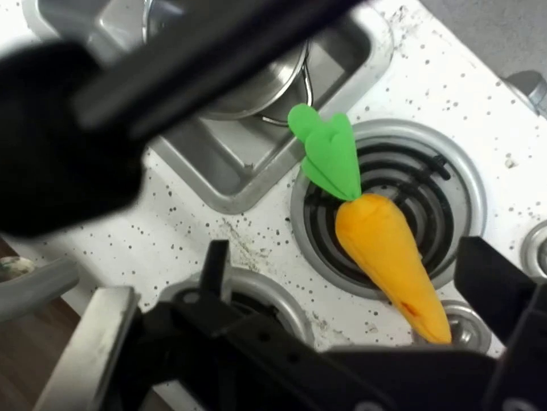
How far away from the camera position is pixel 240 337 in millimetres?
90

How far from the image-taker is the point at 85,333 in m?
0.098

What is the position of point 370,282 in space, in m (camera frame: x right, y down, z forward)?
(0.071, 0.056, 0.304)

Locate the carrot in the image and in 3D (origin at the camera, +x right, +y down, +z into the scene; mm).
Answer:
(387, 252), at (71, 29, 261)

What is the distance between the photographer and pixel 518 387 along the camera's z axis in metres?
0.073

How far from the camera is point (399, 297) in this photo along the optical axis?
266 millimetres

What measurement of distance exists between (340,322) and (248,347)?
0.260 metres

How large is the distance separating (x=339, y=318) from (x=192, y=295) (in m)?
0.238

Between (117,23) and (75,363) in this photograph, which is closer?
(75,363)

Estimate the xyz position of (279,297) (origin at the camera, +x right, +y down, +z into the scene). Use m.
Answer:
(0.005, 0.073, 0.332)

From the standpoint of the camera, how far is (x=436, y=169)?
10.91 inches

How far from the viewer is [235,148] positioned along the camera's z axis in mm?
361

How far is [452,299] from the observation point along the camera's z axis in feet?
1.001

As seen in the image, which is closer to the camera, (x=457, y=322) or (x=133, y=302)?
(x=133, y=302)

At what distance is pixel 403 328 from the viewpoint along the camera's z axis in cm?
31.9

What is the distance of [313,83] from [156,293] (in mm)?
221

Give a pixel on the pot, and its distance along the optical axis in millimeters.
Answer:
[264, 85], 309 millimeters

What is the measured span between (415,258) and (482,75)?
0.126m
